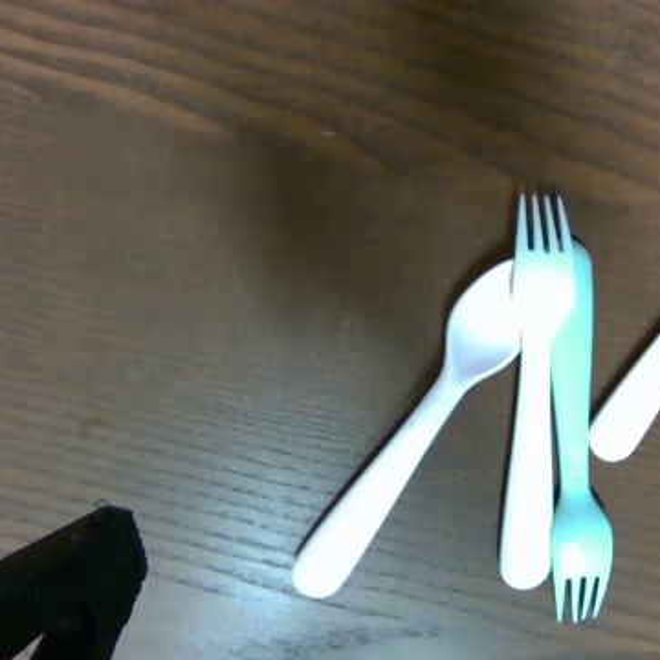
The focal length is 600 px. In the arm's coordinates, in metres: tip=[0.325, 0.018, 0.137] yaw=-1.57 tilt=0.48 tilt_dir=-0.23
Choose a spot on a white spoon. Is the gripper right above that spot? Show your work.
White spoon: at (393, 457)
Spot straight below the gripper: (367, 417)
Error right in the image: about 0.010 m
Error up in the image: about -0.015 m
Image right, in the arm's axes = (cos(yaw), sin(yaw)) = (cos(-1.57), sin(-1.57)) = (0.001, -1.000)
Image up, in the arm's axes = (-sin(yaw), cos(yaw)) = (1.000, 0.001)
Move = error right * image right + error up * image up = 0.010 * (0.001, -1.000) + (-0.015) * (1.000, 0.001) = (-0.015, -0.010) m
Goal = tip + move = (0.325, 0.018) + (-0.015, -0.010) = (0.310, 0.008) m
Length of the move = sqrt((-0.015)^2 + (-0.010)^2) = 0.018 m
Lined up (within 0.02 m)? 0.018 < 0.02, so yes
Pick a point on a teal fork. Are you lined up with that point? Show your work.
Teal fork: at (574, 404)
Spot straight below the gripper: (367, 417)
Error right in the image: about 0.085 m
Error up in the image: about 0.006 m
Image right, in the arm's axes = (cos(yaw), sin(yaw)) = (cos(-1.57), sin(-1.57)) = (0.001, -1.000)
Image up, in the arm's axes = (-sin(yaw), cos(yaw)) = (1.000, 0.001)
Move = error right * image right + error up * image up = 0.085 * (0.001, -1.000) + 0.006 * (1.000, 0.001) = (0.006, -0.085) m
Goal = tip + move = (0.325, 0.018) + (0.006, -0.085) = (0.331, -0.067) m
Length of the move = sqrt(0.006^2 + (-0.085)^2) = 0.085 m
Lined up (within 0.02 m)? 0.085 >= 0.02, so no
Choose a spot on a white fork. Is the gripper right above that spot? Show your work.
White fork: at (528, 440)
Spot straight below the gripper: (367, 417)
Error right in the image: about 0.066 m
Error up in the image: about -0.009 m
Image right, in the arm's axes = (cos(yaw), sin(yaw)) = (cos(-1.57), sin(-1.57)) = (0.001, -1.000)
Image up, in the arm's axes = (-sin(yaw), cos(yaw)) = (1.000, 0.001)
Move = error right * image right + error up * image up = 0.066 * (0.001, -1.000) + (-0.009) * (1.000, 0.001) = (-0.009, -0.066) m
Goal = tip + move = (0.325, 0.018) + (-0.009, -0.066) = (0.316, -0.048) m
Length of the move = sqrt((-0.009)^2 + (-0.066)^2) = 0.067 m
Lined up (within 0.02 m)? 0.067 >= 0.02, so no
